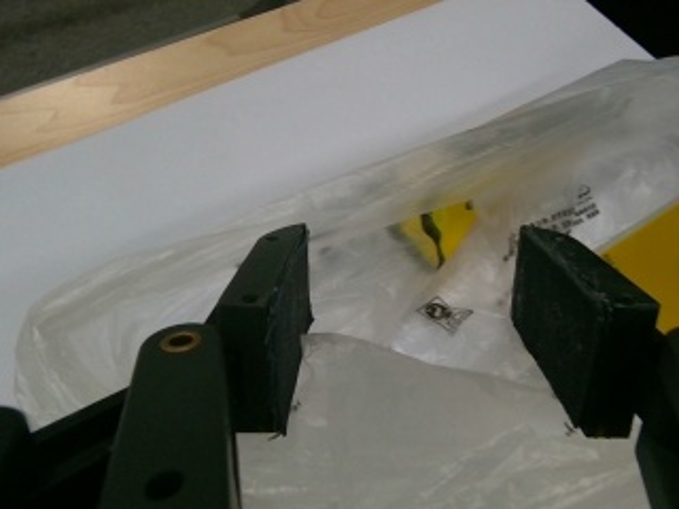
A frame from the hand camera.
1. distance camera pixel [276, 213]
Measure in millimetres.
It's about 219 millimetres away.
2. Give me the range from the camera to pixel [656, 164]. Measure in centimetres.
Approximately 26.9 centimetres.
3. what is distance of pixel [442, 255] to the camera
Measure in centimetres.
21.0 centimetres.
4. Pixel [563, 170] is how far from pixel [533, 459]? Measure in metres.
Close to 0.155 metres.
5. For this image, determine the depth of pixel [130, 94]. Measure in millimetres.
Maybe 261 millimetres.
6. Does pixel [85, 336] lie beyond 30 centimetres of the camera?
No.
